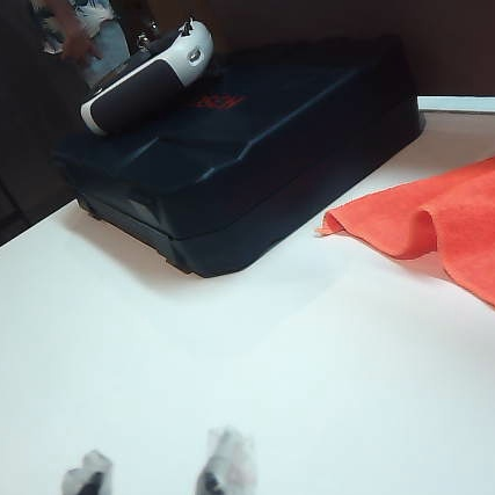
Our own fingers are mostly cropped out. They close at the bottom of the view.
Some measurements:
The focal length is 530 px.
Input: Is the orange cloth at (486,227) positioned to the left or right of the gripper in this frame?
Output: Right
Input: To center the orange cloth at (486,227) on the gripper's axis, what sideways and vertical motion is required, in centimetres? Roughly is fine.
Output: 18 centimeters right, 7 centimeters down
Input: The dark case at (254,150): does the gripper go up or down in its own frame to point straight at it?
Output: Down
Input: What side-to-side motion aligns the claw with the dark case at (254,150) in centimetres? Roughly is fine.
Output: 4 centimeters right
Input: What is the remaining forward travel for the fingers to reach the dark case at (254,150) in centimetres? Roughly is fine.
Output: 34 centimeters
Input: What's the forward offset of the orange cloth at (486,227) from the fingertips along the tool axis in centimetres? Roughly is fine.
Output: 24 centimeters
